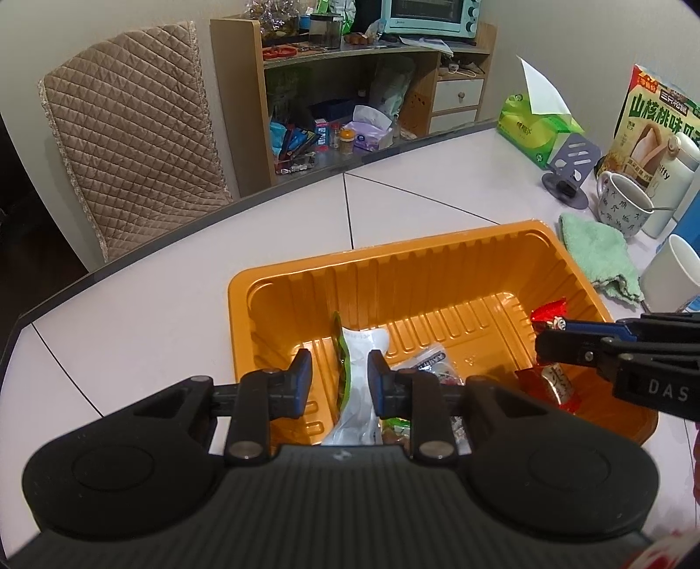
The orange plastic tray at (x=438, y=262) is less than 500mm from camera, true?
yep
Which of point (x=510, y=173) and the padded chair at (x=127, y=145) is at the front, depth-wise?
point (x=510, y=173)
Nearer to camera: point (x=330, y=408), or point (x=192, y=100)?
point (x=330, y=408)
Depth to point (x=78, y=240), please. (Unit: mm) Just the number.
960
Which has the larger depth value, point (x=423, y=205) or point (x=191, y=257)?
point (x=423, y=205)
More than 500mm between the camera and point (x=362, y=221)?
nope
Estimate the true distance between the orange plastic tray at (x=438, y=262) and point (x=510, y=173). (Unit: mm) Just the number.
301
